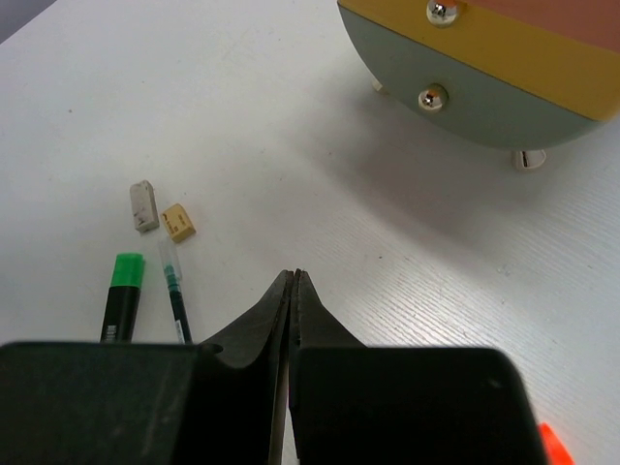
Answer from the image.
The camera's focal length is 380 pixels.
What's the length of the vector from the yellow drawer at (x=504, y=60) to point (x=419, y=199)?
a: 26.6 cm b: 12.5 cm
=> b
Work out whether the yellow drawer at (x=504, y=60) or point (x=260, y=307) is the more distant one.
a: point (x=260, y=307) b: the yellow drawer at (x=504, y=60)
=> b
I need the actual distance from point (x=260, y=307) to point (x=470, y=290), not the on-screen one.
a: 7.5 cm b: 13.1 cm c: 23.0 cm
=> c
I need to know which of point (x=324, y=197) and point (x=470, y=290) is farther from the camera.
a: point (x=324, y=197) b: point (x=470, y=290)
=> a
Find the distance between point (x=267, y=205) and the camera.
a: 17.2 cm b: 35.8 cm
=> b
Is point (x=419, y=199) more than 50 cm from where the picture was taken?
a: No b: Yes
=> a
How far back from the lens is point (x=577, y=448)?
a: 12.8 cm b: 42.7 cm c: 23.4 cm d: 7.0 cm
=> c
